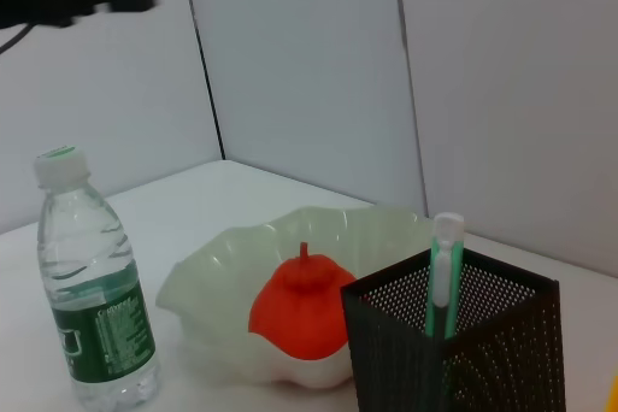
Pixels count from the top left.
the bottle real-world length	17.9 cm.
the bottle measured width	5.9 cm.
